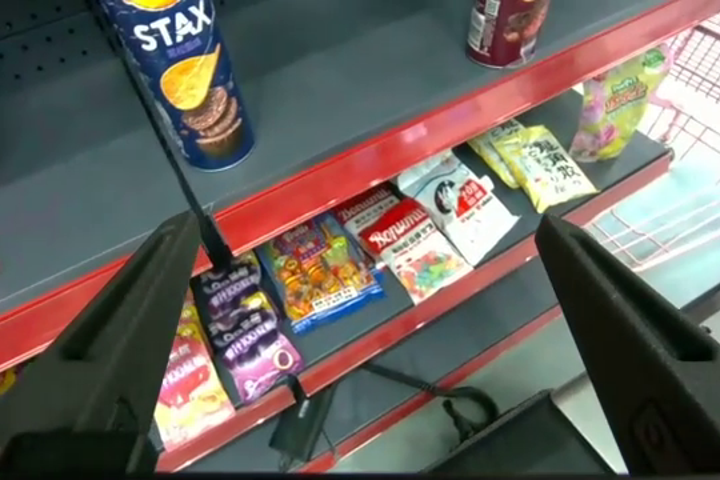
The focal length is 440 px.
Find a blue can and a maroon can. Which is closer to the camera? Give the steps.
Blue can: at (168, 31), depth ≈ 27.8 cm
Maroon can: at (506, 24), depth ≈ 39.1 cm
Compare the depths: 27.8 < 39.1
Closer to the camera: blue can
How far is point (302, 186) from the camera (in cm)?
36.9
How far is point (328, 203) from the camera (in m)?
0.385
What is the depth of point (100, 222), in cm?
35.7
